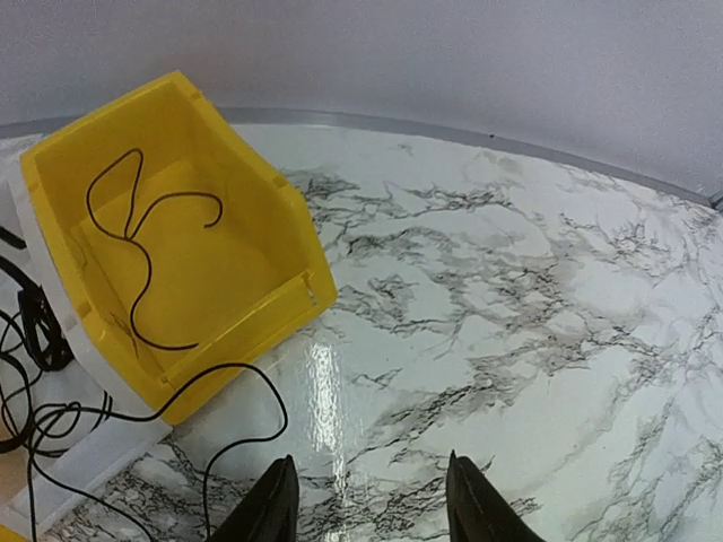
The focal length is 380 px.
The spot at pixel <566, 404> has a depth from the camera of 26 centimetres.
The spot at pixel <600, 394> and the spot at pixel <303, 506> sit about 25 centimetres from each other.
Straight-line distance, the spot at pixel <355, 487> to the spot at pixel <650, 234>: 42 centimetres.
